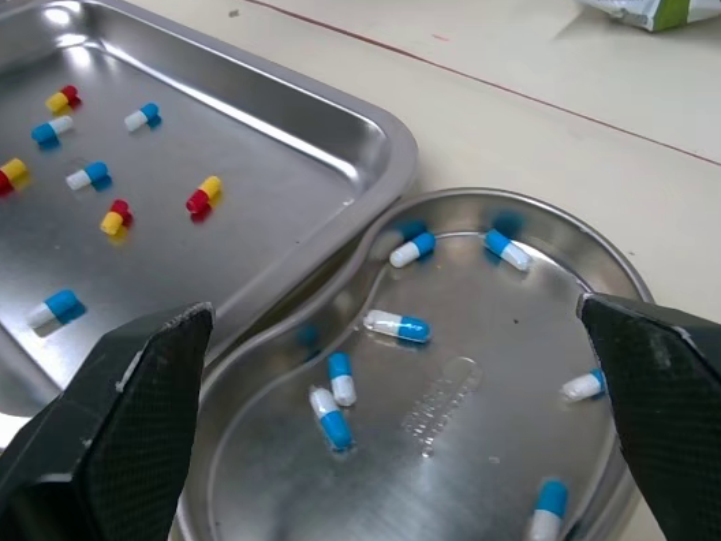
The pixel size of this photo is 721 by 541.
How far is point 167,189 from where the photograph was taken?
0.255 metres

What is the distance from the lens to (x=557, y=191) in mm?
242

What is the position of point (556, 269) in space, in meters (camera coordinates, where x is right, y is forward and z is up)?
(0.075, 0.206, 0.000)

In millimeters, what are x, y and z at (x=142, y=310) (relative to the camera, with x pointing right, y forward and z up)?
(-85, 205, -16)

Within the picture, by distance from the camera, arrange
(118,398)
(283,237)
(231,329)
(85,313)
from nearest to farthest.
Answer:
(118,398) < (231,329) < (85,313) < (283,237)

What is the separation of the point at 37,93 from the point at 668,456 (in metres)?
0.368

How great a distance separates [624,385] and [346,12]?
0.359 meters

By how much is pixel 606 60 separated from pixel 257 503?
0.314 m

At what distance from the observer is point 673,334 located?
0.248ft

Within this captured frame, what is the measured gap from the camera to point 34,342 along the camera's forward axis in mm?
196

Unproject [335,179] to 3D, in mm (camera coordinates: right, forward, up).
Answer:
(-12, 257, 43)

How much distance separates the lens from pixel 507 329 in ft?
0.642

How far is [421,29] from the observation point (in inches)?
14.13

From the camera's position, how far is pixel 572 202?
0.778 ft

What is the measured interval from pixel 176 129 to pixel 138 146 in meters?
0.023

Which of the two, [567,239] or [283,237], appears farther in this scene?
[283,237]

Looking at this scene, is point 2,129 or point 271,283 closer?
point 271,283

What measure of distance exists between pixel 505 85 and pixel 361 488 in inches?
9.55

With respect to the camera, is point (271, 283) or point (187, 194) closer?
point (271, 283)

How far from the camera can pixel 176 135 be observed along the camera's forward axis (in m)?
0.285

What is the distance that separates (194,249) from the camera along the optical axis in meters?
0.227

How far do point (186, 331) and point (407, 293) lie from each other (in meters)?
0.129

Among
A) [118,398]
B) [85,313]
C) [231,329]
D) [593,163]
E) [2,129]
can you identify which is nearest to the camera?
[118,398]
